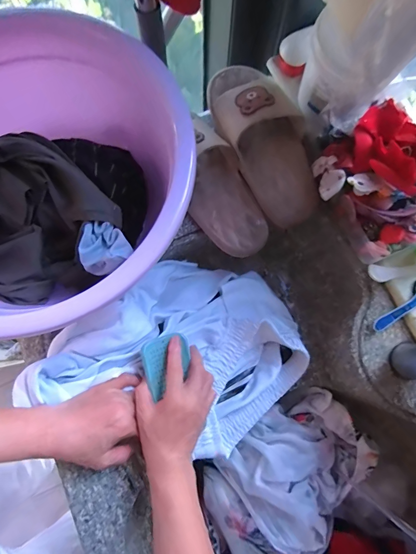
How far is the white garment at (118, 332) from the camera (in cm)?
48.4
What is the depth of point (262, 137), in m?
0.46
